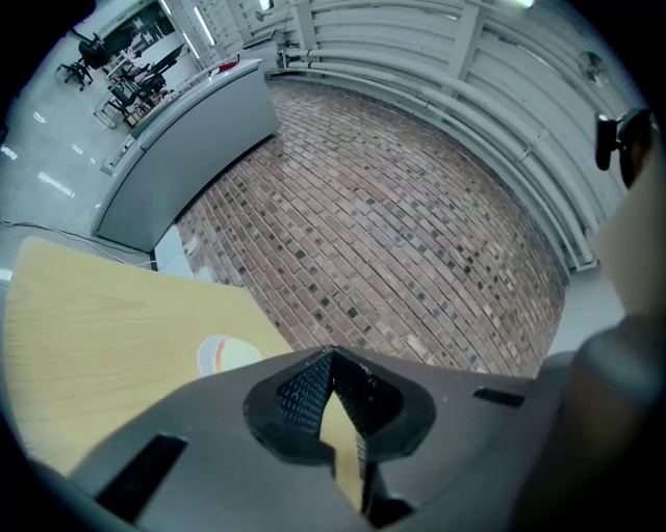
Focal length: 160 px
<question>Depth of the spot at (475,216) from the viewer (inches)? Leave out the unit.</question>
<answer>29.9</answer>
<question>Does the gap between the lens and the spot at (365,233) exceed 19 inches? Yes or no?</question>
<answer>yes</answer>
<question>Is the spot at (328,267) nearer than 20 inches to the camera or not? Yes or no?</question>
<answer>no</answer>
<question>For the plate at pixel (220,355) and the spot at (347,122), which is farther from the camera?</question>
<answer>spot at (347,122)</answer>
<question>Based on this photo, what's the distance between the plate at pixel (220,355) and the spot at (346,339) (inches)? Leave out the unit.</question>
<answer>21.7</answer>
